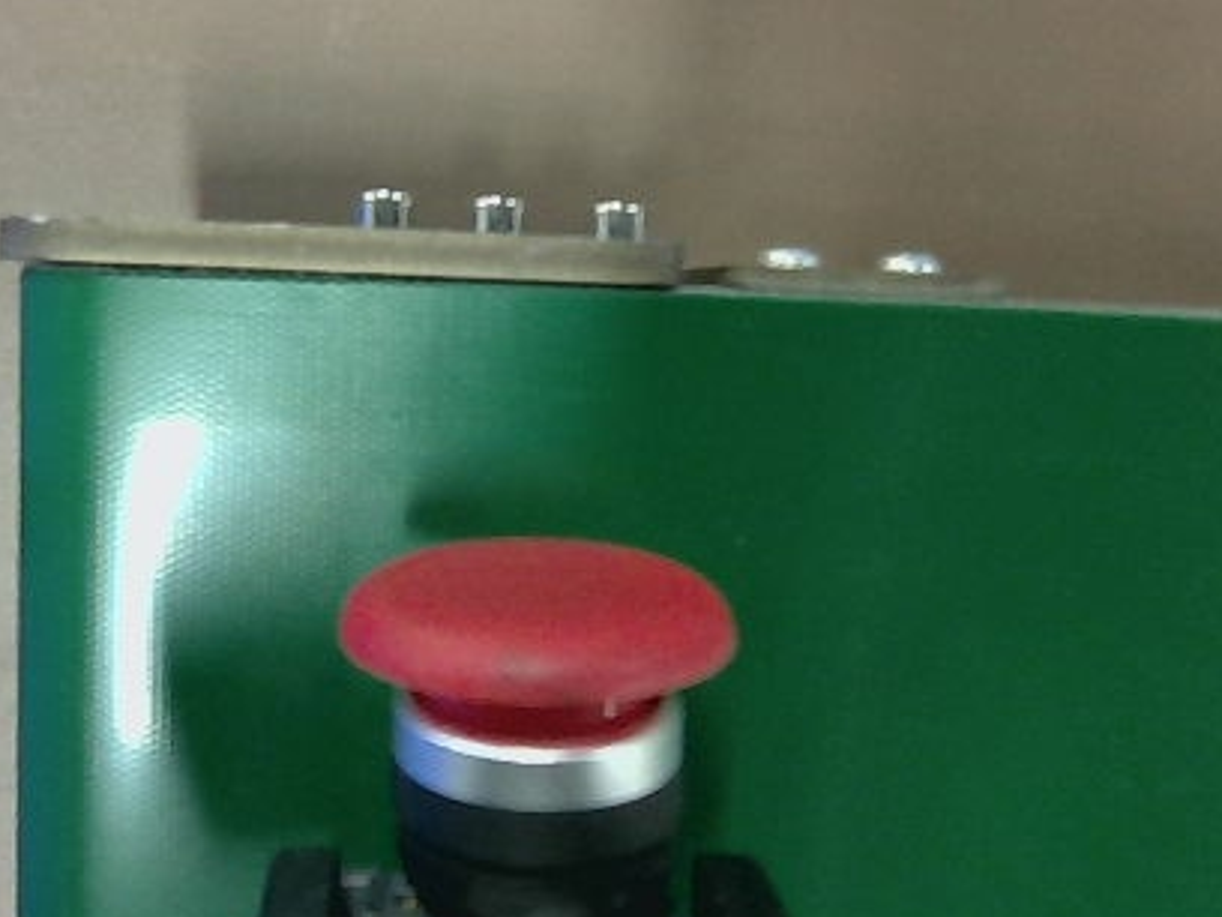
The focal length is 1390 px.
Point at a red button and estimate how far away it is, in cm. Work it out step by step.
Pixel: (582, 630)
Edge pixels: (342, 638), (735, 638)
Size in the image = 735 − 342 = 393 px
Physical size ≈ 4.0 cm
Distance = focal length × physical size / size in the image = 1390 × 4.0 / 393 = 14.1 cm
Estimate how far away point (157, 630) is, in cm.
17.0
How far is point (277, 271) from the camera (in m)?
0.165
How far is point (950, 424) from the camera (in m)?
0.168
